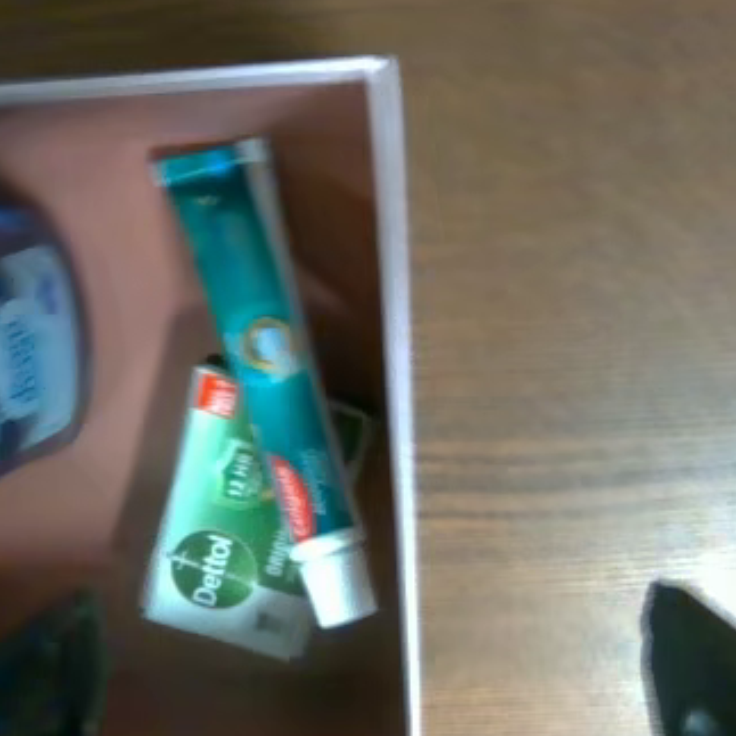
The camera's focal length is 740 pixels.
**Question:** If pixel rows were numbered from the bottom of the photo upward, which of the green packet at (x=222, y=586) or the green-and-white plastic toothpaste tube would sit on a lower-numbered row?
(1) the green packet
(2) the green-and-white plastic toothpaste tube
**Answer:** (1)

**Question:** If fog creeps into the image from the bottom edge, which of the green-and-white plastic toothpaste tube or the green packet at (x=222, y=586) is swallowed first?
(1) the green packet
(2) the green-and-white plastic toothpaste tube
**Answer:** (1)

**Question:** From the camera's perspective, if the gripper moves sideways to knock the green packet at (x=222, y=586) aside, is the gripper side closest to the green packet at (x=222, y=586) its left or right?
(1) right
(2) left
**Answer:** (2)

